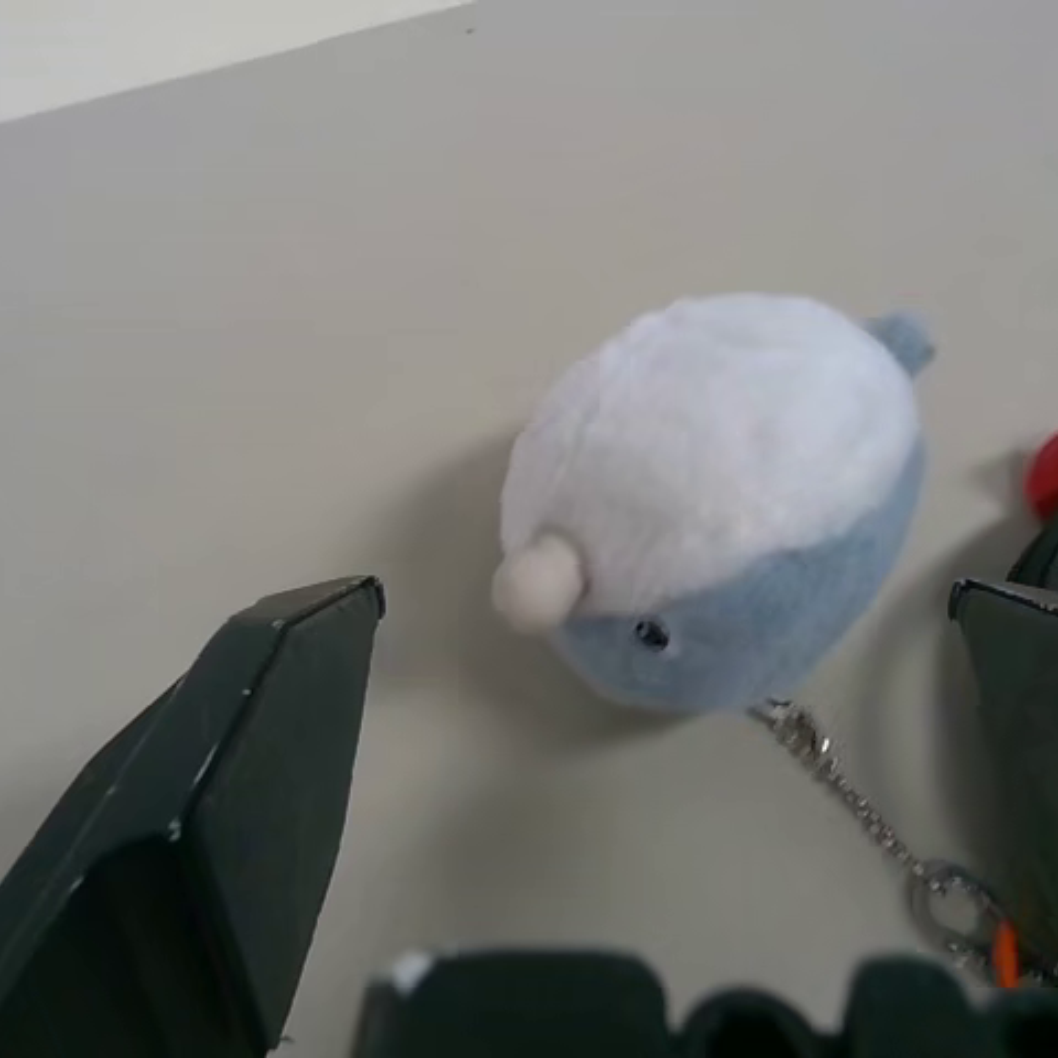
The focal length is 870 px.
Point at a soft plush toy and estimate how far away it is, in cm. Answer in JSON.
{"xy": [710, 494], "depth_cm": 12.4}
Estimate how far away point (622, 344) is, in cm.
14.5
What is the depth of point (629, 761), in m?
0.16
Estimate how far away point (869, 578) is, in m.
0.14
